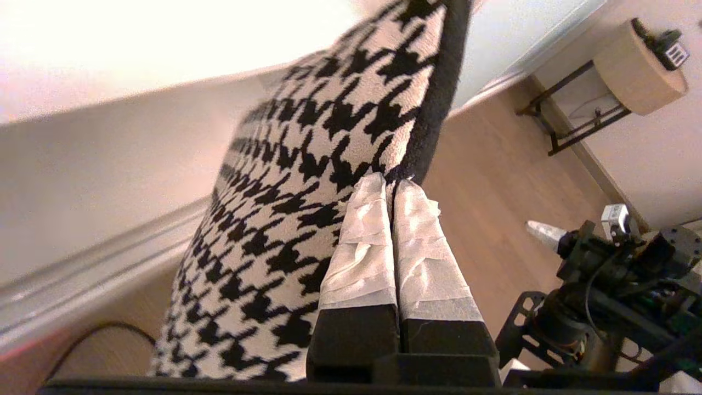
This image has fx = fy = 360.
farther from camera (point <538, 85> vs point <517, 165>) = point <538, 85>
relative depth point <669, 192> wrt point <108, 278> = 111 centimetres
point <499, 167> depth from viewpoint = 172 centimetres
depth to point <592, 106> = 194 centimetres
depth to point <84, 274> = 74 centimetres
